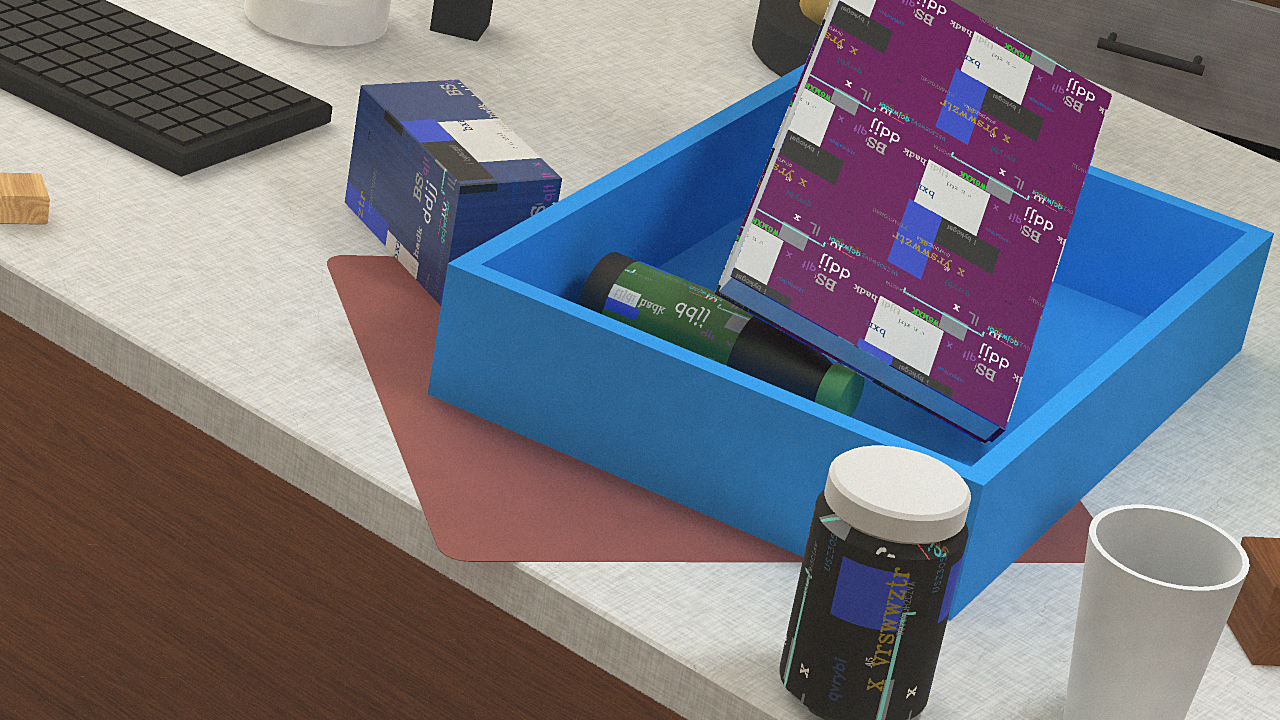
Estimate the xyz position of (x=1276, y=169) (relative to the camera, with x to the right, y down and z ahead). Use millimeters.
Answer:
(414, -124, 2158)

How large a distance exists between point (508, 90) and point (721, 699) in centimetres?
65.6

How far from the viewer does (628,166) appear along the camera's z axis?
1803mm

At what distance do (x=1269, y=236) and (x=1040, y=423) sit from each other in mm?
314

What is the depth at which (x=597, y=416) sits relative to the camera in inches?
64.77

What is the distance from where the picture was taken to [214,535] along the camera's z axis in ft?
9.87

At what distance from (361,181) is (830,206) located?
0.29m

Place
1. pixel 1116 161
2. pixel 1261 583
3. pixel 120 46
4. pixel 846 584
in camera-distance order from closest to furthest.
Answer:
pixel 846 584, pixel 1261 583, pixel 120 46, pixel 1116 161

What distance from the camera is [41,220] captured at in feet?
5.87

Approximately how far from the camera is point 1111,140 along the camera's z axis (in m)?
2.15

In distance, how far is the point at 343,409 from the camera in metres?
1.67

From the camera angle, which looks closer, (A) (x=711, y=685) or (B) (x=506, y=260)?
(A) (x=711, y=685)

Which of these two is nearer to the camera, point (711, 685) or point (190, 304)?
point (711, 685)

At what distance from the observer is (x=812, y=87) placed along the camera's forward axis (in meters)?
1.75

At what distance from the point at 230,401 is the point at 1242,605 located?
1.670 ft

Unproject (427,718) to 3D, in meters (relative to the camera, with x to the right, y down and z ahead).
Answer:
(-0.180, 0.303, 2.806)

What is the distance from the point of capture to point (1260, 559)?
159.0cm
